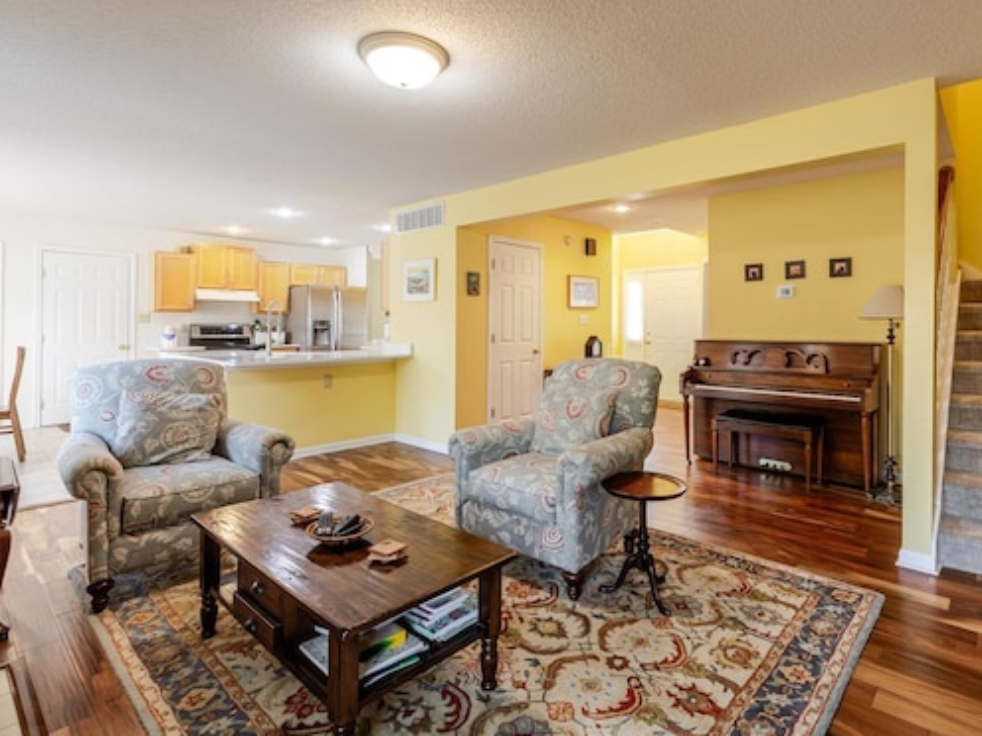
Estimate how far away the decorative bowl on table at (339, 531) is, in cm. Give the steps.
Opposite edges: (305, 528), (373, 528)
Physical size ≈ 22.3 cm
Size in pixels = 373 - 305 = 68 px
Focal length ≈ 540 px
Depth = focal length * physical size / size in pixels = 540 * 22.3 / 68 = 177.1 cm
